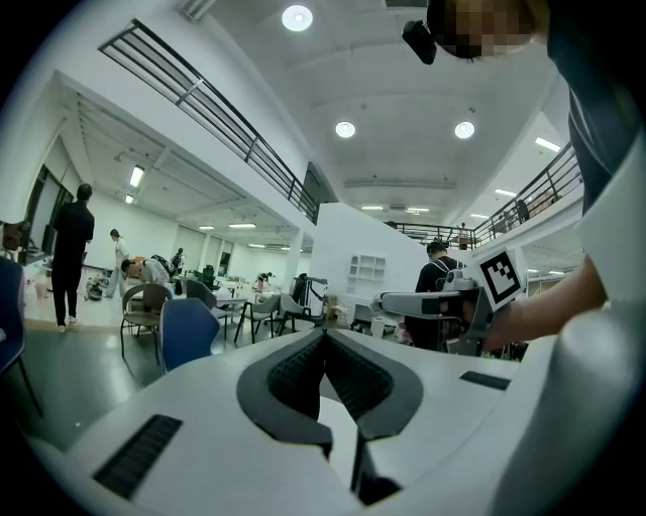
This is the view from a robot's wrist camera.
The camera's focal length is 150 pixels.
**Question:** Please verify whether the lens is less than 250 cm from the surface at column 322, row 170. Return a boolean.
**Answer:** false

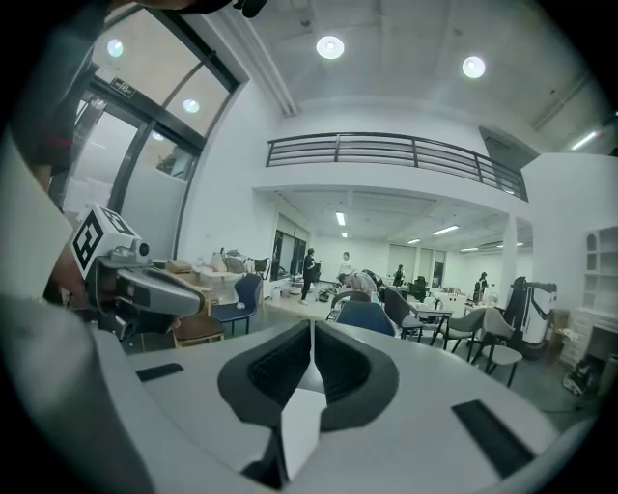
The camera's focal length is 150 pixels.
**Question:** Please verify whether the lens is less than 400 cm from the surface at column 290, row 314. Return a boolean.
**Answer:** true

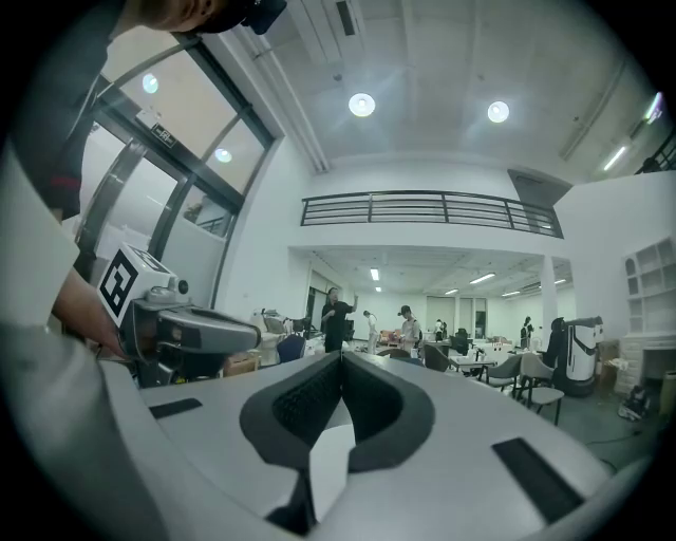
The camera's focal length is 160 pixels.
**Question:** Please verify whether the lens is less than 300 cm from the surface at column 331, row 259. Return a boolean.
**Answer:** false

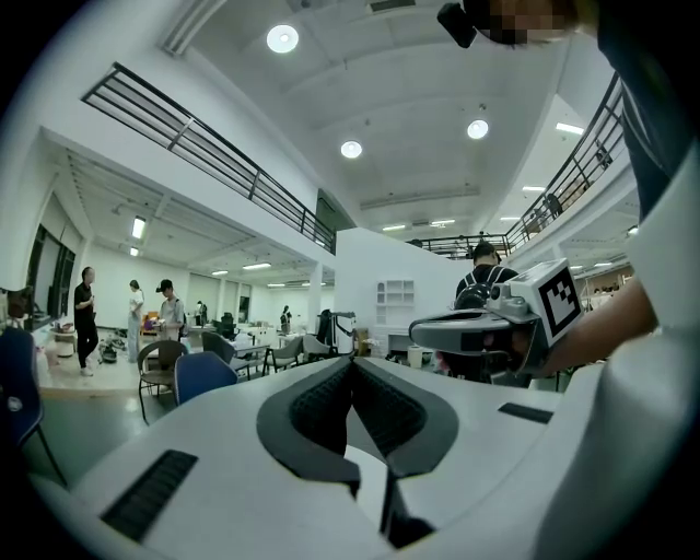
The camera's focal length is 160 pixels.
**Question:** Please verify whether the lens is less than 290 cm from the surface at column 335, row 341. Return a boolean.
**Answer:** false

